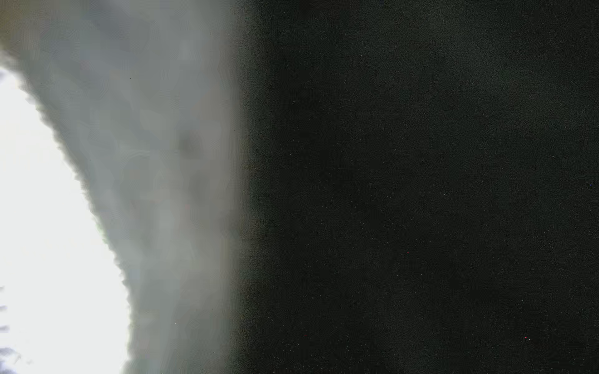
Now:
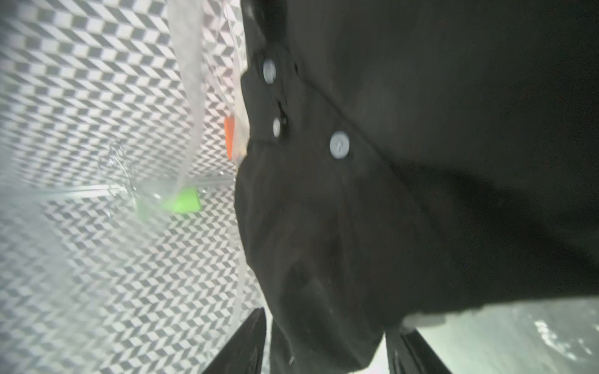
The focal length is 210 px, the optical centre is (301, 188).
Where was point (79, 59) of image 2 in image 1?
out of view
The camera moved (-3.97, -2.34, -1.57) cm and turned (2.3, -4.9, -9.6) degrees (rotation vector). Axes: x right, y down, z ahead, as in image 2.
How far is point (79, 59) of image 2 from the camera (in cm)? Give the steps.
In image 1: out of view, so can't triangulate
Estimated depth ≈ 40.1 cm
